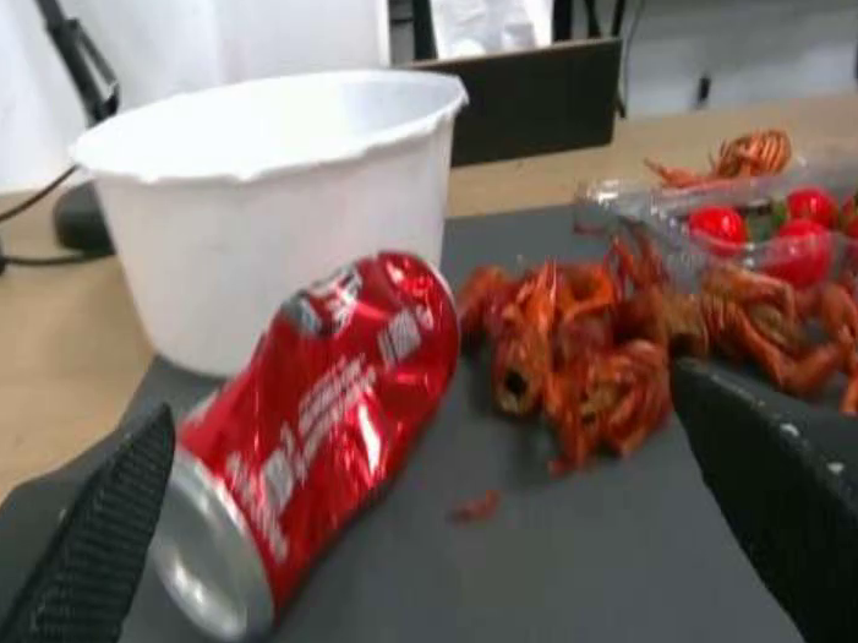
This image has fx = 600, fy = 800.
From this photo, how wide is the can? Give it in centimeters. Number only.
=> 6.4
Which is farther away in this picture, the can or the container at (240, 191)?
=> container
